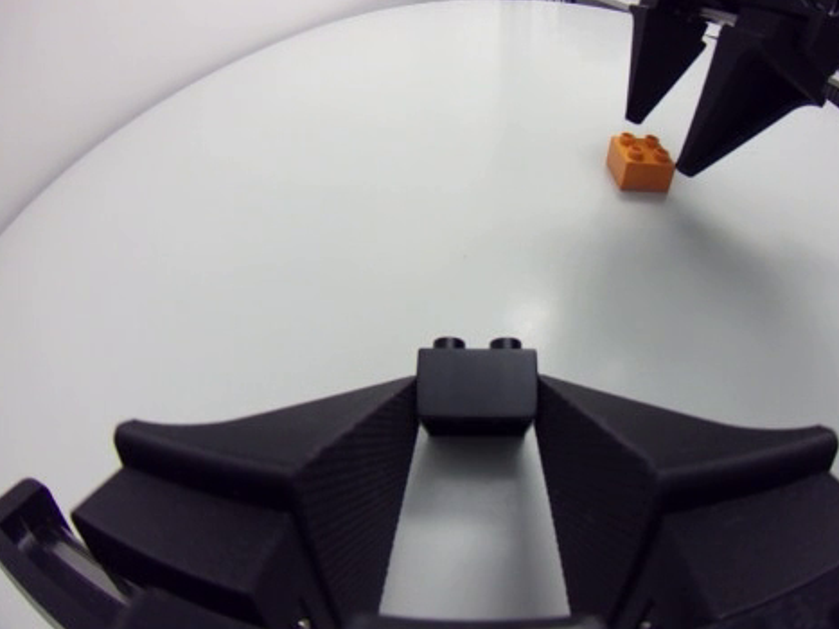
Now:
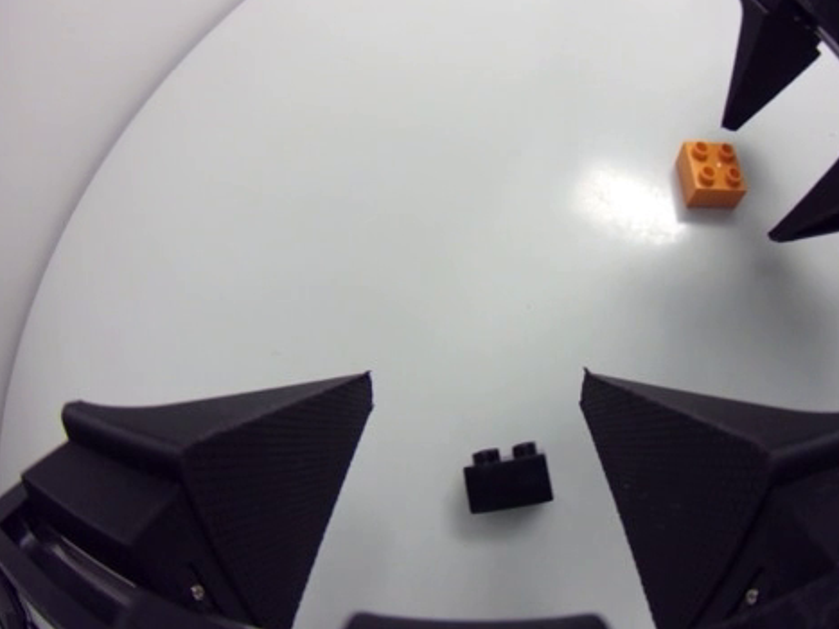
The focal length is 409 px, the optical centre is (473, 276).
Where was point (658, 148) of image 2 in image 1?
[589, 147]
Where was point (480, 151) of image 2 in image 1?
[425, 153]
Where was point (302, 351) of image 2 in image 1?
[217, 299]
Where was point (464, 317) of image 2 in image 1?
[398, 265]
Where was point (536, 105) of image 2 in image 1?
[478, 127]
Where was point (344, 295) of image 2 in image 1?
[274, 251]
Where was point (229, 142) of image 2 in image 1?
[191, 151]
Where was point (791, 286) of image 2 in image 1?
[737, 248]
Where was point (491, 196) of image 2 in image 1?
[433, 181]
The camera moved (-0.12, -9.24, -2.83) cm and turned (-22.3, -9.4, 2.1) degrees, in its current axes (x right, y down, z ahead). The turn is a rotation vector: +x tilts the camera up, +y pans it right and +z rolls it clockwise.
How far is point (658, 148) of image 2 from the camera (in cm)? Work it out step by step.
Same point in image 1: (589, 147)
Lens distortion: too large to triangulate
Depth ≈ 21.3 cm
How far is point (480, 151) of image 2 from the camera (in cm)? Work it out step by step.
Same point in image 1: (425, 153)
Lens distortion: small
With the camera's turn undone = (425, 153) rotated by (22.3, 9.4, -2.1) degrees = (481, -53)
Shift in y = -53 - 151 = -204 px
Pixels from centre = -53 - 276 = -329 px
Depth = (focal length · move down - pixels from centre · move ahead) / shift = (409 · (-9.24) - (-329) · (-2.83)) / (-204) = (-3779.16 - 931.07) / (-204) = -4710.23 / (-204) = 23.1 cm
